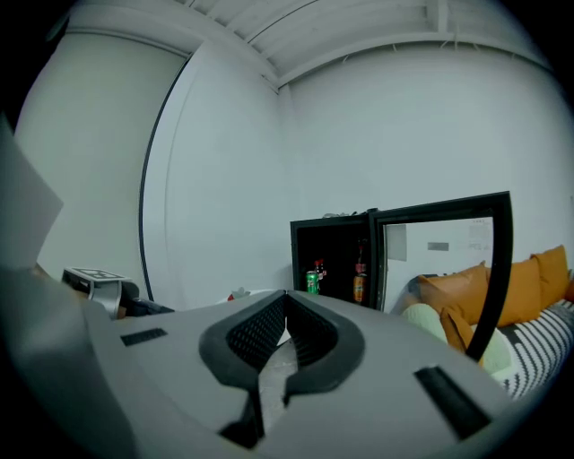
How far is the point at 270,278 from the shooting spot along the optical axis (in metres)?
0.941

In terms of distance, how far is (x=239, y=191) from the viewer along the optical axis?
0.799 meters

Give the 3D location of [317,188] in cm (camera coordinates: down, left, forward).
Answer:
(-31.1, -23.5, 105.1)

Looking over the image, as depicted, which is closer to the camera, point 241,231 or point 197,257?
point 197,257

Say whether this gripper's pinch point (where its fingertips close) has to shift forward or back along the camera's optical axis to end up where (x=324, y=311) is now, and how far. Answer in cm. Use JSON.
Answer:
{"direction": "back", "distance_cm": 3.4}

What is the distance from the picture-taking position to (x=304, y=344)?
8.0 cm

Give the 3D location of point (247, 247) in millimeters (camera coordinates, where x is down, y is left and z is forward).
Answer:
(127, 252, 816)

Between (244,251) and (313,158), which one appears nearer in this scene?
(244,251)

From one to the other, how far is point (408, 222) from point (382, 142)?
81.8cm

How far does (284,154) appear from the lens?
118.5cm

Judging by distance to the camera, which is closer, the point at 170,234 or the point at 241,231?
the point at 170,234

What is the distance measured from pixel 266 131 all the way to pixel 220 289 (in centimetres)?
123.3

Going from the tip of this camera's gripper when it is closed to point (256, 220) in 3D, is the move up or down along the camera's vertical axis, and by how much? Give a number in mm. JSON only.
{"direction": "up", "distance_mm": 96}

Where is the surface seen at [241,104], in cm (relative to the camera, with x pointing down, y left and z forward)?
(-96.7, 36.1, 81.6)

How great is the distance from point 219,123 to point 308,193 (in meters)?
0.827

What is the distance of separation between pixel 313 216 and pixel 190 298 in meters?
0.960

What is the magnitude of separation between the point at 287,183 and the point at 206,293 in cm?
102.4

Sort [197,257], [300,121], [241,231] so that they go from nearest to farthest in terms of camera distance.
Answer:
[197,257] < [241,231] < [300,121]

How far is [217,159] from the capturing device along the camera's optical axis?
0.687m

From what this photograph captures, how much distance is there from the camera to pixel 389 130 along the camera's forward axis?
2.349ft

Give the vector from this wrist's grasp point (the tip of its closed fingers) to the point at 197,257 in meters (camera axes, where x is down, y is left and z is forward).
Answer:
(0.095, 0.432, 0.477)

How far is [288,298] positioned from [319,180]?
1.065 meters

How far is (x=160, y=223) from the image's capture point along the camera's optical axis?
46.0 centimetres

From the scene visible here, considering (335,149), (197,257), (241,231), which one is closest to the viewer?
(197,257)

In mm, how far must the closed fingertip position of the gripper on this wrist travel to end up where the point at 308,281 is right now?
569

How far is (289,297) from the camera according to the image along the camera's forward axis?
0.327ft

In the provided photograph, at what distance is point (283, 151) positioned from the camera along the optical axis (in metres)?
1.177
